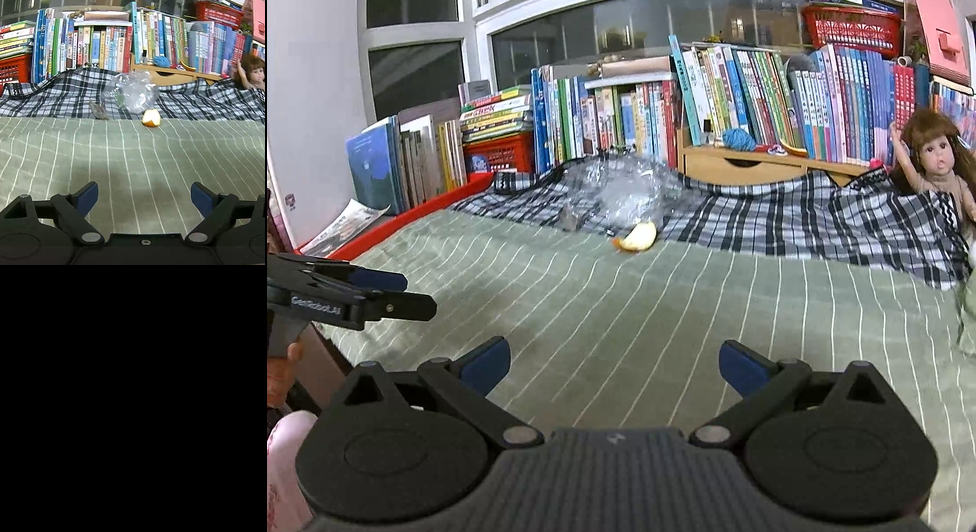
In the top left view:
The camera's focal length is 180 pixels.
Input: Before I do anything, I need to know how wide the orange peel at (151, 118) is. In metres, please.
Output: 0.045 metres
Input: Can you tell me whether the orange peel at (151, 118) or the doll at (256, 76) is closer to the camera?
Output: It's the orange peel.
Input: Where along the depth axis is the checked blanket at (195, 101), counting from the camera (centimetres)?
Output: It's 59.4 centimetres away.
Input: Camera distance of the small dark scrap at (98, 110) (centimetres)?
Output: 42.9 centimetres, roughly.
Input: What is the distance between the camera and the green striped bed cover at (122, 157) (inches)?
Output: It's about 12.2 inches away.
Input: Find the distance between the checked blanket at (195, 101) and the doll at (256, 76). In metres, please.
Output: Roughly 0.288 metres.
